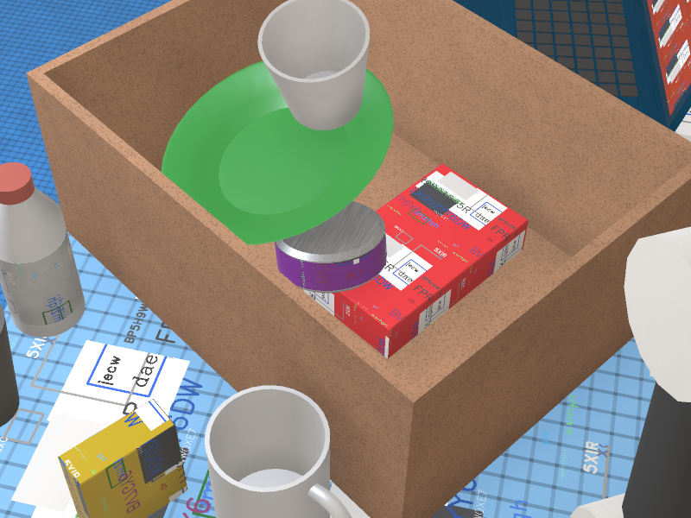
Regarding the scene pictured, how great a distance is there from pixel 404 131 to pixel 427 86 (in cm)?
7.0

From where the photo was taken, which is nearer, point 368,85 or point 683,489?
point 683,489

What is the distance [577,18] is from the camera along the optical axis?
44.60 inches

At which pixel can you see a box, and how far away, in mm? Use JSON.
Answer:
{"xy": [428, 258], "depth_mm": 875}

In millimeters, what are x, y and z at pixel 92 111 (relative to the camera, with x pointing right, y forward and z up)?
(-200, 875, 116)

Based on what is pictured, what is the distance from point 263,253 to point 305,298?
25.5cm

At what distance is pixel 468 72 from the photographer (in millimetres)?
902

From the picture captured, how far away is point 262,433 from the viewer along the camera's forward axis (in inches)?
29.59

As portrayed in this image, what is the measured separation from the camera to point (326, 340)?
0.670 m

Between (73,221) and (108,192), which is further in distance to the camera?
(73,221)

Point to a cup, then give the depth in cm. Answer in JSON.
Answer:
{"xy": [317, 53], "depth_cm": 87.5}

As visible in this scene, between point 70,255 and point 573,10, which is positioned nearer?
point 70,255

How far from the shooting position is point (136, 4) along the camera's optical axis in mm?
2740

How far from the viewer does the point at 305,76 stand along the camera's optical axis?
2.912 ft

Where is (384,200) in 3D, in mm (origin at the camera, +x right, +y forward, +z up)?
(34, 969, 51)

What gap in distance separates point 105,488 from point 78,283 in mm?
209

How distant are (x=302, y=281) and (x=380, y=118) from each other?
5.60 inches

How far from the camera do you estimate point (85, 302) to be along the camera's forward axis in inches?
35.11

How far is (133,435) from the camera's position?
2.331 ft
